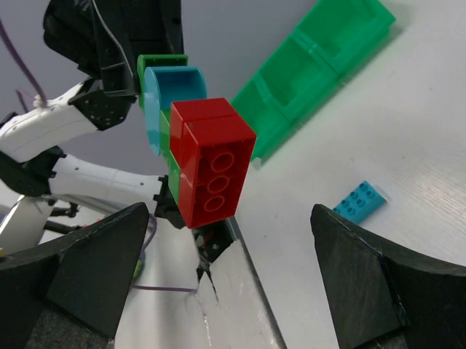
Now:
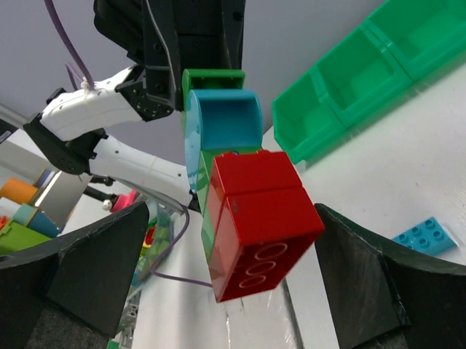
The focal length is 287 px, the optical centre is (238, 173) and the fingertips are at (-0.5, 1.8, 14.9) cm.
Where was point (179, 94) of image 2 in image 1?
[136, 78]
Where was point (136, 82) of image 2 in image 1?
[88, 92]
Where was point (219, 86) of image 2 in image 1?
[169, 65]
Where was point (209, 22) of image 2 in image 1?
[152, 30]
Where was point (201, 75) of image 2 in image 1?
[153, 58]
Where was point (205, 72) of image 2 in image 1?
[156, 56]
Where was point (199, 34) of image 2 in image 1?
[145, 39]
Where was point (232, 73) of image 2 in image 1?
[177, 55]
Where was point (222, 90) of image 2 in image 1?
[171, 66]
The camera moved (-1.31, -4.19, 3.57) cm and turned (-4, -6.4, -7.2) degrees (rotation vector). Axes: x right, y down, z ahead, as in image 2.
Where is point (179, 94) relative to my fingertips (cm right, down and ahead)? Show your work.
In image 1: (136, 78)
Lens distortion: small
Without the rotation = (136, 78) rotated by (4, 6.4, 7.2) degrees = (182, 48)
Shift in y = 48 − 94 = -46 px
Pixels from centre = 48 − 173 = -125 px
Depth = (focal length × move down − pixels from centre × move ahead) ÷ shift = (287 × (-4.19) − (-125) × 3.57) ÷ (-46) = (-1202.53 − (-446.25)) ÷ (-46) = -756.28 ÷ (-46) = 16.4 cm
Right of the camera = (x − centre x) × depth ÷ focal length = (179 − 238) × 16.4 ÷ 287 = -3.4 cm
Down from the camera = (y − centre y) × depth ÷ focal length = (94 − 173) × 16.4 ÷ 287 = -4.5 cm
From the fingertips = (right, down, depth) − fingertips = (-3.4, -4.5, 16.4) − (-0.5, 1.8, 14.9) = (-2.9, -6.3, 1.5) cm
Between the fingers? no
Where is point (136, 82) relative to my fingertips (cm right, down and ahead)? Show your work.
In image 1: (88, 92)
Lens distortion: small
Without the rotation = (88, 92) rotated by (4, 6.4, 7.2) degrees = (136, 59)
Shift in y = 59 − 82 = -23 px
Pixels from centre = 59 − 173 = -114 px
Depth = (focal length × move down − pixels from centre × move ahead) ÷ shift = (287 × (-4.19) − (-114) × 3.57) ÷ (-23) = (-1202.53 − (-406.98)) ÷ (-23) = -795.55 ÷ (-23) = 34.6 cm
Right of the camera ≈ -12.4 cm
Down from the camera ≈ -11.0 cm
From the fingertips = (right, down, depth) − fingertips = (-12.4, -11.0, 34.6) − (-0.5, 1.8, 14.9) = (-11.9, -12.8, 19.7) cm
Between the fingers? no
